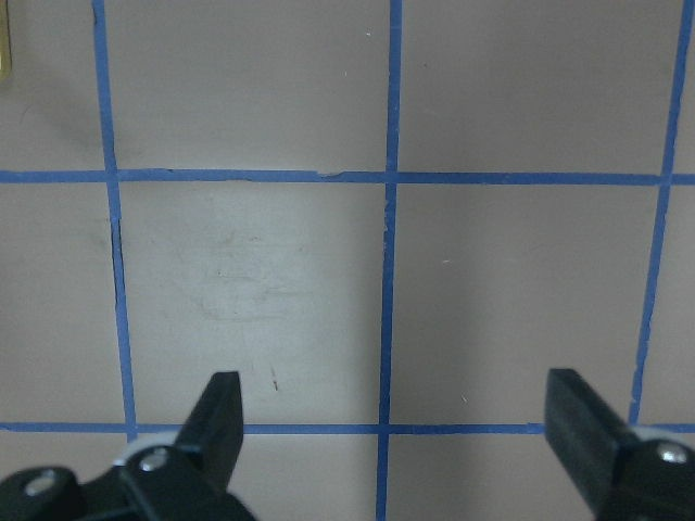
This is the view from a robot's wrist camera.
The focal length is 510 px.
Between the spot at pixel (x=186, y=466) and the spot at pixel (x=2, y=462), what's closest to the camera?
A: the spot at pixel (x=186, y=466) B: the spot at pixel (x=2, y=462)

A

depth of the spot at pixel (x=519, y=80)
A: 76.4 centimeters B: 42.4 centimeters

B

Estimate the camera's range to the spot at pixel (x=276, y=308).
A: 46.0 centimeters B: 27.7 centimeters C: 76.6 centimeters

A

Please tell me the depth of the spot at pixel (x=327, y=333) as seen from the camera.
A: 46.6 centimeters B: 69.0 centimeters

A

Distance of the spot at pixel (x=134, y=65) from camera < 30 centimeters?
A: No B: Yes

A

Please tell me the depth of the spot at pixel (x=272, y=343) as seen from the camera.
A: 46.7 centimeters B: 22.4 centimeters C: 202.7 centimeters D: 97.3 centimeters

A

